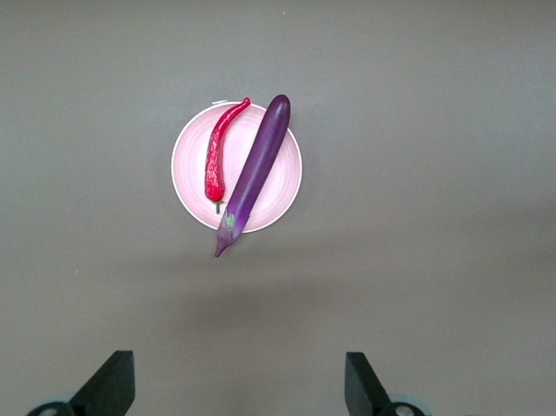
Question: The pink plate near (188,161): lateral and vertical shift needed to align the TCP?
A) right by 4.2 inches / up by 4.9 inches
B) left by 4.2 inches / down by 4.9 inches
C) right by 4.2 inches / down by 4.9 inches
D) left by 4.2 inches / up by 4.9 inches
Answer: D

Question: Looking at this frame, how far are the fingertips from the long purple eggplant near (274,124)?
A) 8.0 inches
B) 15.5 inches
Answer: B

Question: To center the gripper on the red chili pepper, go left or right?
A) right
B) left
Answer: B

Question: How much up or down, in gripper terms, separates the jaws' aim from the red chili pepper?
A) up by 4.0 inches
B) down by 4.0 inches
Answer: A

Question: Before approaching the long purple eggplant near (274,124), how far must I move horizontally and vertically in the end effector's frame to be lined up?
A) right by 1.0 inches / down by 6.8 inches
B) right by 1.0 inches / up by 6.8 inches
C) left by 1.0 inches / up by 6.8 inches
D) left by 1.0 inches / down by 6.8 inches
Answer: B

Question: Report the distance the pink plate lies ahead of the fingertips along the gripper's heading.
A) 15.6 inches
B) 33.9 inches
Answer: A

